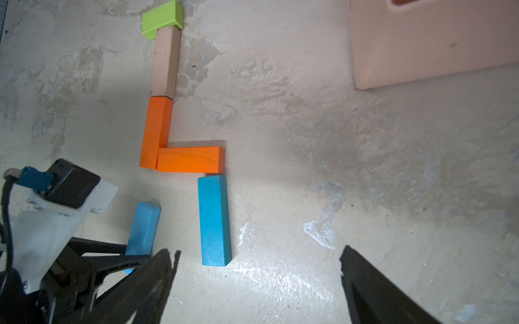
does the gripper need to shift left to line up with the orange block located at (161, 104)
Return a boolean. true
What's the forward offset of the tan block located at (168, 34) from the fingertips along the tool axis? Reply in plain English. Approximately 9.1 in.
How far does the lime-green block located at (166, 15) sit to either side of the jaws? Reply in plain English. Roughly 5.0 in to the left.
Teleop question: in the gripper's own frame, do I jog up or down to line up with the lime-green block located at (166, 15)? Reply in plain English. To aim directly at the lime-green block located at (166, 15), the end effector must shift, in its own frame, up.
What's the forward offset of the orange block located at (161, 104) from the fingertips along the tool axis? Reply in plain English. 7.2 in forward.
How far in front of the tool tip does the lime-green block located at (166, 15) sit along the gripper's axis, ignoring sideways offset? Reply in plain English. 9.7 in from the fingertips.
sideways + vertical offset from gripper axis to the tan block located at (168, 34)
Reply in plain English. Jog 4.8 in to the left and 4.8 in up.
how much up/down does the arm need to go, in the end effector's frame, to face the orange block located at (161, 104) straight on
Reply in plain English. 1.7 in up in the wrist view.
